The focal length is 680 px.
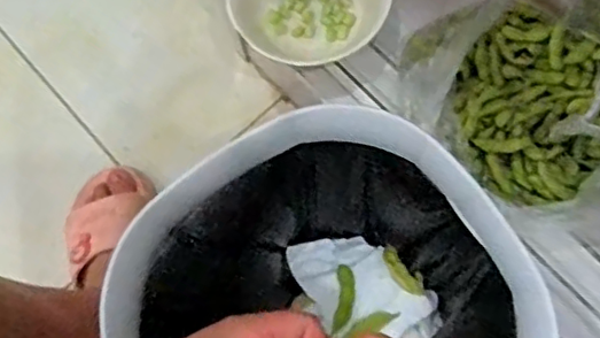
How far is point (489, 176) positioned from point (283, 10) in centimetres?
25.7

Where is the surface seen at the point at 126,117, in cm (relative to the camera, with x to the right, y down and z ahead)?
(-21.3, -6.3, 83.3)

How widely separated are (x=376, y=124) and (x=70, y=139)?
48.5 centimetres

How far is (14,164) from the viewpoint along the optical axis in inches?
32.52

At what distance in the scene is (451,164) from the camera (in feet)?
1.542

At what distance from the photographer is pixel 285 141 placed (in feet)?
1.610

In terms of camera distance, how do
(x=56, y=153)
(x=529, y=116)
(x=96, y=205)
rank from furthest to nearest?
(x=56, y=153)
(x=96, y=205)
(x=529, y=116)

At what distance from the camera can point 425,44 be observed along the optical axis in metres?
0.622

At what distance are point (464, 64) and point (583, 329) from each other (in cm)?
26.0

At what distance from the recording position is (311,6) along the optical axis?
68.0cm

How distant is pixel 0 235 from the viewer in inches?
31.29

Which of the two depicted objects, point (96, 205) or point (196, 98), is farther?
point (196, 98)

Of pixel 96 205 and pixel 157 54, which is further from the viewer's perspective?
pixel 157 54

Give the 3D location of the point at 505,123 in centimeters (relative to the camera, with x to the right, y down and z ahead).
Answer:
(18.5, -4.1, 60.7)

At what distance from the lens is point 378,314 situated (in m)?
0.598

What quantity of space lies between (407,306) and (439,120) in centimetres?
16.8

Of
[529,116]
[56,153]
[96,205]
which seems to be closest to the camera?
[529,116]

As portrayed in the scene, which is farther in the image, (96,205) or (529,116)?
(96,205)

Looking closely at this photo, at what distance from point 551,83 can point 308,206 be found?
247 millimetres

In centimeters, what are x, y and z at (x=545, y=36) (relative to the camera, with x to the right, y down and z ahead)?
(22.9, -12.4, 62.9)

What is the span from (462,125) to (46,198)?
49.5cm

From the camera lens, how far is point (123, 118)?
32.82 inches

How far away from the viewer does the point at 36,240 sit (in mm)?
794
